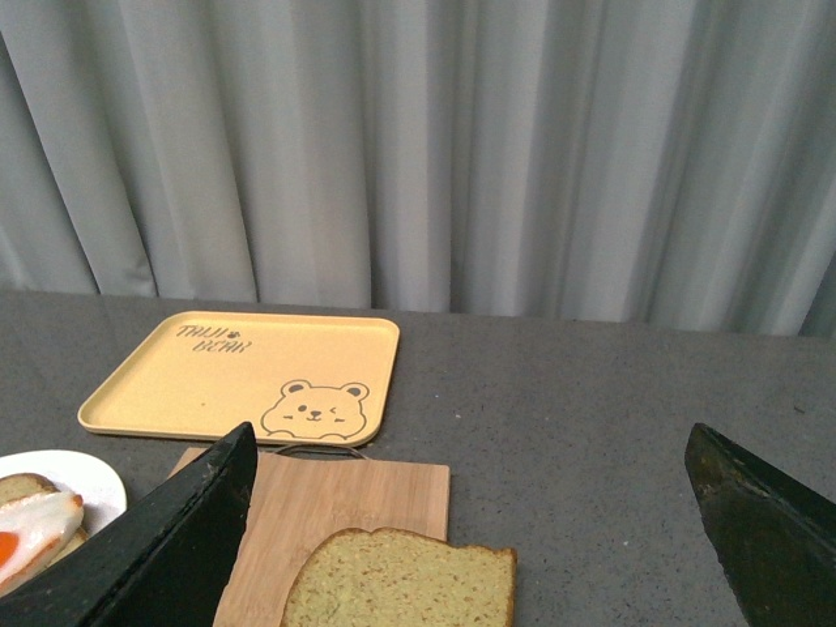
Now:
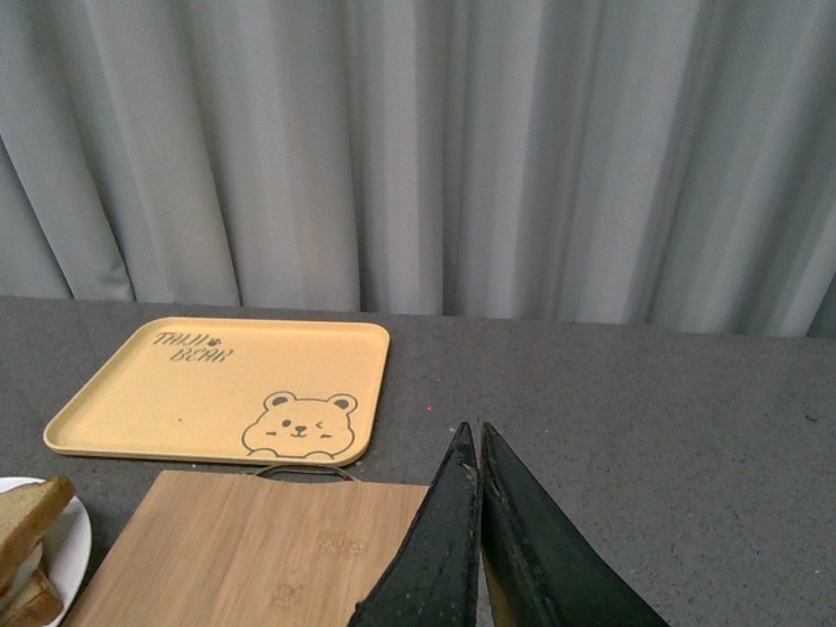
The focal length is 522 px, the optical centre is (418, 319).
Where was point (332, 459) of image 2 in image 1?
[345, 440]
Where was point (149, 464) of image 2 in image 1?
[175, 443]
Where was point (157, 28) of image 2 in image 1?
[188, 40]
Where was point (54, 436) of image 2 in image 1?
[87, 417]
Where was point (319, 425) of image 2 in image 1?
[333, 410]
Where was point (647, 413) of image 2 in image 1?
[643, 403]
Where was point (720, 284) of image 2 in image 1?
[715, 284]
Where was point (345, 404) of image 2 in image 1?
[357, 392]
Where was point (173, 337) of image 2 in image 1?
[194, 330]
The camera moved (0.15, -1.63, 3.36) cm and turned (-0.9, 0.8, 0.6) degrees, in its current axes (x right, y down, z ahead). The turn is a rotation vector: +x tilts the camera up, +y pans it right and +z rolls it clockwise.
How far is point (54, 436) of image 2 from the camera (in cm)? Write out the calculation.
In image 1: (87, 417)
Lens distortion: small
Corrected for the turn = (87, 417) rotated by (0.9, -0.8, -0.6) degrees = (79, 413)
Disparity in x = 79 − 54 = 25 px
Pixels from centre = 79 − 418 = -339 px
Depth = (focal length × move right − pixels from centre × move ahead) / disparity = (522 × 0.15 − (-339) × 3.36) / 25 = (78.3 − (-1139.04)) / 25 = 1217.34 / 25 = 48.7 cm
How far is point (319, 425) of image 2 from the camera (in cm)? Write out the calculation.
In image 1: (333, 410)
Lens distortion: small
Corrected for the turn = (333, 410) rotated by (0.9, -0.8, -0.6) degrees = (327, 403)
Disparity in y = 403 − 425 = -22 px
Pixels from centre = 403 − 319 = 84 px
Depth = (focal length × move down − pixels from centre × move ahead) / disparity = (522 × (-1.63) − 84 × 3.36) / (-22) = (-850.86 − 282.24) / (-22) = -1133.1 / (-22) = 51.5 cm
